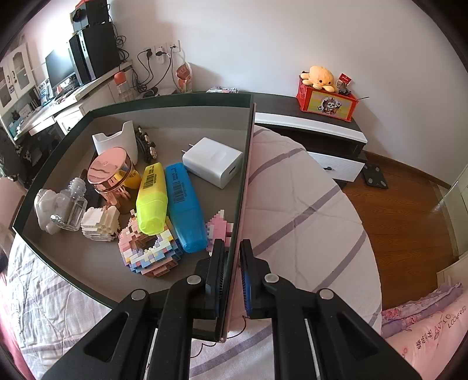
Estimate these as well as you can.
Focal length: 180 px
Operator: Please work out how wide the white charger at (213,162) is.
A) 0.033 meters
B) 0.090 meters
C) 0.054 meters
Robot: C) 0.054 meters
